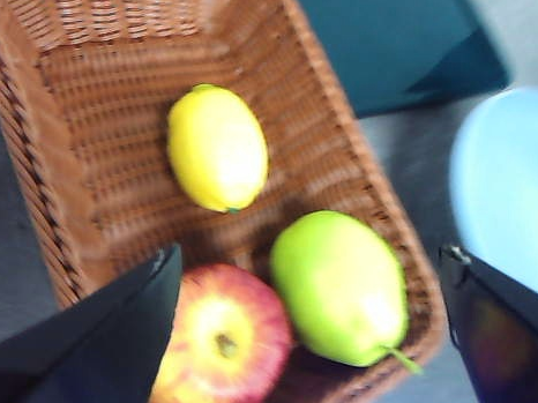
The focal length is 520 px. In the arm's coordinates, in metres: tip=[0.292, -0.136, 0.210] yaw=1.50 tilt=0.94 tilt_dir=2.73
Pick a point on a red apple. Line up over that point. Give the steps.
Red apple: pixel (223, 345)
Going straight down, the gripper lands at: (164, 363)
Offset right in the picture ≈ 0.014 m
Offset up in the picture ≈ 0.000 m
Picture right, in the arm's axes = (cos(yaw), sin(yaw)) = (cos(1.50), sin(1.50)) = (0.071, 0.997)
Picture up, in the arm's axes = (-sin(yaw), cos(yaw)) = (-0.997, 0.071)
Move = offset right * picture right + offset up * picture up = 0.014 * (0.071, 0.997) + 0.000 * (-0.997, 0.071) = (0.001, 0.014) m
Target = tip + move = (0.292, -0.136) + (0.001, 0.014) = (0.293, -0.122) m
Length of the move = sqrt(0.001^2 + 0.014^2) = 0.014 m
Lined up before the move (within 0.02 m)? 0.014 < 0.02, so yes
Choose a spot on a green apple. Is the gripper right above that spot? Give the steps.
Green apple: pixel (341, 284)
Going straight down, the gripper lands at: (164, 363)
Offset right in the picture ≈ 0.072 m
Offset up in the picture ≈ 0.032 m
Picture right, in the arm's axes = (cos(yaw), sin(yaw)) = (cos(1.50), sin(1.50)) = (0.071, 0.997)
Picture up, in the arm's axes = (-sin(yaw), cos(yaw)) = (-0.997, 0.071)
Move = offset right * picture right + offset up * picture up = 0.072 * (0.071, 0.997) + 0.032 * (-0.997, 0.071) = (-0.027, 0.074) m
Target = tip + move = (0.292, -0.136) + (-0.027, 0.074) = (0.265, -0.062) m
Length of the move = sqrt((-0.027)^2 + 0.074^2) = 0.079 m
Lined up (within 0.02 m)? 0.079 >= 0.02, so no
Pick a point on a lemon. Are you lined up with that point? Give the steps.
Lemon: pixel (217, 149)
Going straight down, the gripper lands at: (164, 363)
Offset right in the picture ≈ 0.004 m
Offset up in the picture ≈ 0.105 m
Picture right, in the arm's axes = (cos(yaw), sin(yaw)) = (cos(1.50), sin(1.50)) = (0.071, 0.997)
Picture up, in the arm's axes = (-sin(yaw), cos(yaw)) = (-0.997, 0.071)
Move = offset right * picture right + offset up * picture up = 0.004 * (0.071, 0.997) + 0.105 * (-0.997, 0.071) = (-0.104, 0.011) m
Target = tip + move = (0.292, -0.136) + (-0.104, 0.011) = (0.188, -0.125) m
Length of the move = sqrt((-0.104)^2 + 0.011^2) = 0.105 m
Lined up (within 0.02 m)? 0.105 >= 0.02, so no
